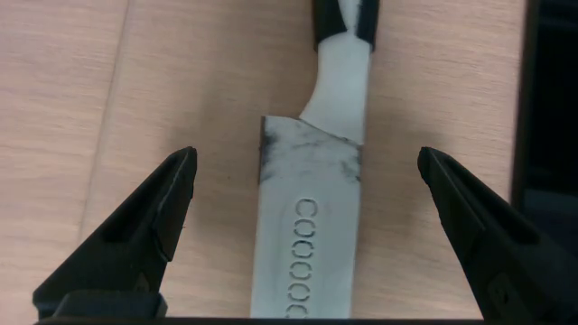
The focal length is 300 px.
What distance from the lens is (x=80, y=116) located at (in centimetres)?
15.1

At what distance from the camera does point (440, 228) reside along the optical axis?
0.474ft

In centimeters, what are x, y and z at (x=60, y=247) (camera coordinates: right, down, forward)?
(-11.2, 4.2, 14.3)

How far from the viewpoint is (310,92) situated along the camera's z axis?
154 mm

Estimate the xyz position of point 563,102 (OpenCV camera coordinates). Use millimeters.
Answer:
(144, -31, 153)

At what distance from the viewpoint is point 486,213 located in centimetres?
8.8

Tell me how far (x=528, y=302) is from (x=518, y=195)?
10.1 cm

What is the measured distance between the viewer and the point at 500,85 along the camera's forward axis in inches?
6.10

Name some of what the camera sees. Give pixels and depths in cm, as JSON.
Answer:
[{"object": "blade", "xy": [312, 226], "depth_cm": 12.7}]

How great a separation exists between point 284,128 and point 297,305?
0.251ft

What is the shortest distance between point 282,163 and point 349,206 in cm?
3.5

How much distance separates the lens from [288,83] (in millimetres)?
154

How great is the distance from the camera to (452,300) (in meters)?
0.140

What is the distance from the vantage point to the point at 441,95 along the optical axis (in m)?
0.154

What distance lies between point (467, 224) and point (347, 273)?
56 mm
